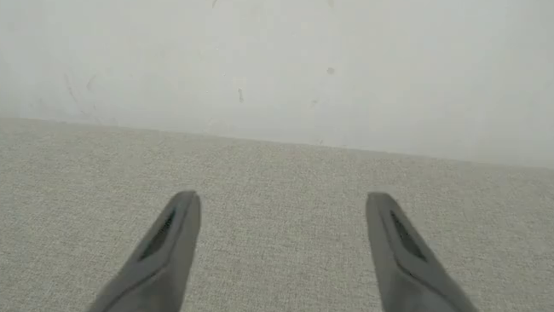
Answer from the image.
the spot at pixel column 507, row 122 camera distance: 56.2 centimetres
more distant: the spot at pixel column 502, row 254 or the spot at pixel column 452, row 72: The spot at pixel column 452, row 72
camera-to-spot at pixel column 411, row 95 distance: 56.2 centimetres
